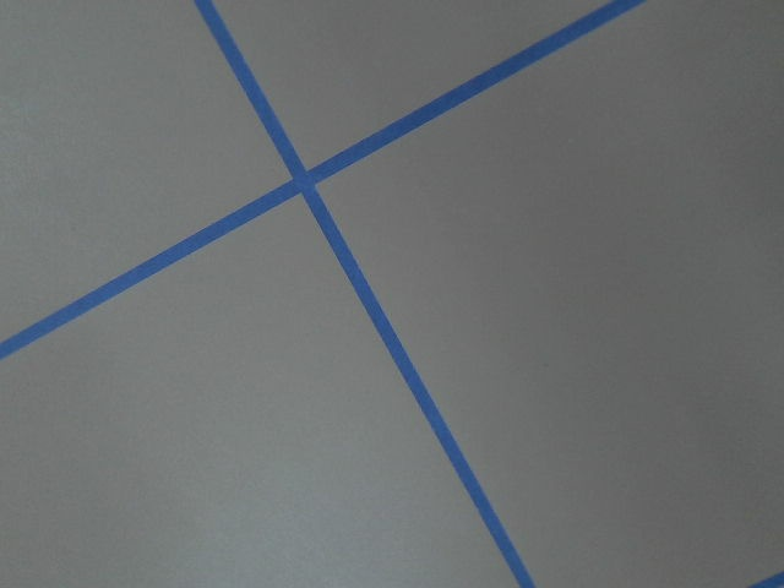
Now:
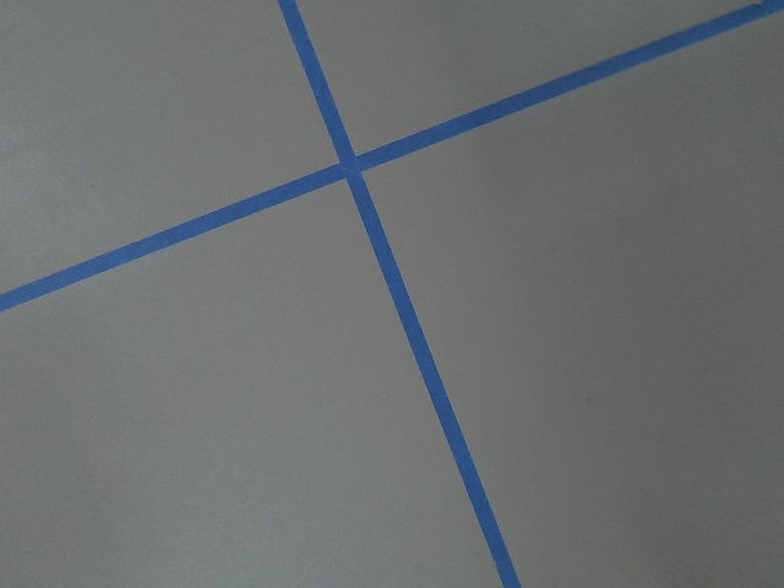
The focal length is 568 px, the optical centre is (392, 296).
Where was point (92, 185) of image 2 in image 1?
[73, 228]
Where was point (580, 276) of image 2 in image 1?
[526, 256]
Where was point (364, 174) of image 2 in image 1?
[317, 187]
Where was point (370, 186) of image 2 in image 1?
[324, 197]
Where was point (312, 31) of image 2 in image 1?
[248, 54]
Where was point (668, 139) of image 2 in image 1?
[598, 116]
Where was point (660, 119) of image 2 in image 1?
[590, 97]
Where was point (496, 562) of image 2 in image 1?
[478, 509]
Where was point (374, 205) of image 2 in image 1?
[330, 214]
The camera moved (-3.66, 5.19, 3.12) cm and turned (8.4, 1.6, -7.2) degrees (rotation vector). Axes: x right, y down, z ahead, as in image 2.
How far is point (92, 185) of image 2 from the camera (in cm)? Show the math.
In image 1: (73, 228)
Lens distortion: small
Without the rotation = (73, 228) rotated by (-8.4, -1.6, 7.2) degrees = (62, 270)
Shift in y = 270 - 185 = 85 px
Pixels from centre = 270 - 296 = -26 px
Depth = (focal length × move down - pixels from centre × move ahead) / shift = (568 × 5.19 - (-26) × 3.12) / 85 = (2947.92 - (-81.12)) / 85 = 3029.04 / 85 = 35.6 cm
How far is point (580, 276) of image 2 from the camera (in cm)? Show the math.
In image 1: (526, 256)
Lens distortion: small
Without the rotation = (526, 256) rotated by (-8.4, -1.6, 7.2) degrees = (508, 355)
Shift in y = 355 - 276 = 79 px
Pixels from centre = 355 - 296 = 59 px
Depth = (focal length × move down - pixels from centre × move ahead) / shift = (568 × 5.19 - 59 × 3.12) / 79 = (2947.92 - 184.08) / 79 = 2763.84 / 79 = 35.0 cm
